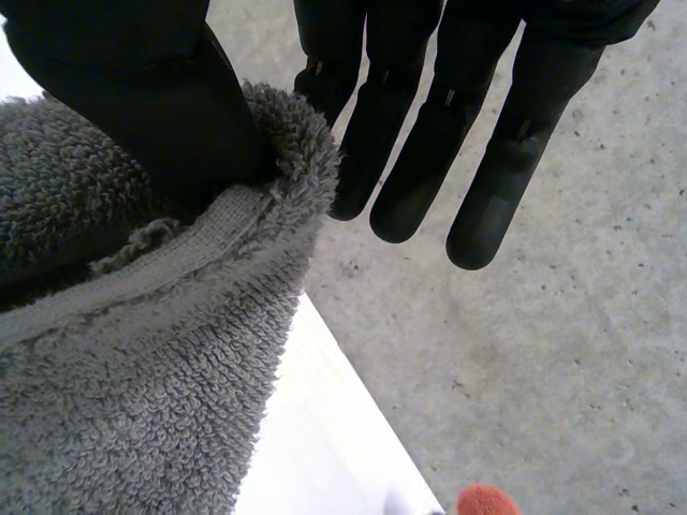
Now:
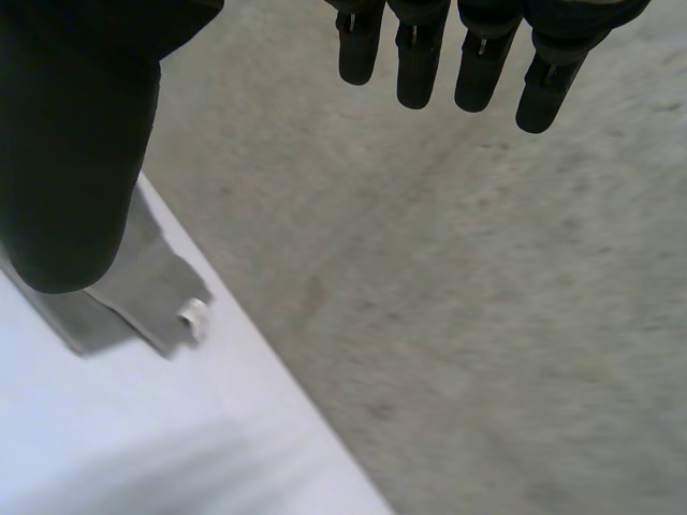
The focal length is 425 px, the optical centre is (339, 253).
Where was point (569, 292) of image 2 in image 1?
[556, 182]
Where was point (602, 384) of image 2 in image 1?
[561, 270]
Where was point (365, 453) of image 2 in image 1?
[329, 306]
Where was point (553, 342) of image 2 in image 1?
[528, 227]
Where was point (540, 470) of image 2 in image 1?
[487, 336]
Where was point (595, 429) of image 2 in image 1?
[543, 307]
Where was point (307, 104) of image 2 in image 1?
out of view
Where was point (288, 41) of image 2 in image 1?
out of view
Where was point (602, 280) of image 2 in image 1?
[589, 176]
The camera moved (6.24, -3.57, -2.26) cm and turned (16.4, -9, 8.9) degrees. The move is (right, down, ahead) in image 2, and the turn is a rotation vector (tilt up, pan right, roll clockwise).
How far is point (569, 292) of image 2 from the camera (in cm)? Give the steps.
Same point in image 1: (556, 182)
Lens distortion: small
Without the rotation = (556, 182) rotated by (-16.4, 9, -8.9) degrees = (637, 262)
Shift in x = 637 − 569 = 68 px
Pixels from centre = 637 − 339 = 298 px
Depth = (focal length × move right − pixels from centre × move ahead) / shift = (425 × 6.24 − 298 × (-2.26)) / 68 = (2652 − (-673.48)) / 68 = 3325.48 / 68 = 48.9 cm
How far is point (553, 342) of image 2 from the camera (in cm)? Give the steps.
Same point in image 1: (528, 227)
Lens distortion: small
Without the rotation = (528, 227) rotated by (-16.4, 9, -8.9) degrees = (621, 315)
Shift in x = 621 − 553 = 68 px
Pixels from centre = 621 − 339 = 282 px
Depth = (focal length × move right − pixels from centre × move ahead) / shift = (425 × 6.24 − 282 × (-2.26)) / 68 = (2652 − (-637.32)) / 68 = 3289.32 / 68 = 48.4 cm
